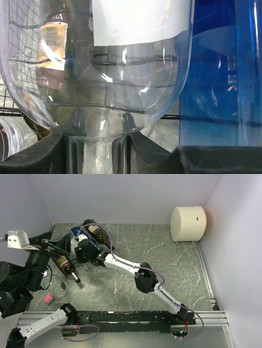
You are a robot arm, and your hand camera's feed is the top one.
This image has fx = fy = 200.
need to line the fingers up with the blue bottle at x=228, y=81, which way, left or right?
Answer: Right.
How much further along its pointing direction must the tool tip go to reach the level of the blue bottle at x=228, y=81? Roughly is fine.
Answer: About 8 cm.
